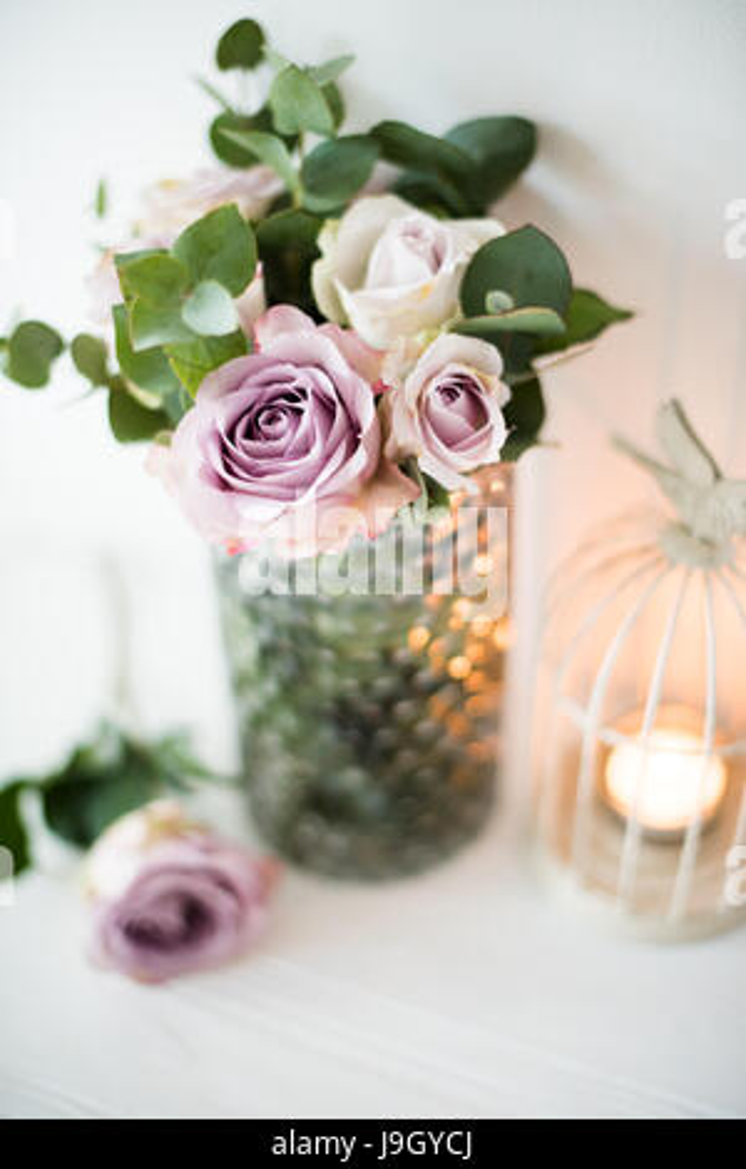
lens-to-fallen rose on surface near (172, 896) distance (inches) ... 20.1
the white rose near (394, 267) range from camera (inches) ... 16.4
which nearer the dimpled glass vase near (374, 692) or the pink rose near (287, 443) ... pink rose
camera range to the lit candle near (665, 777) (inches) ... 20.5
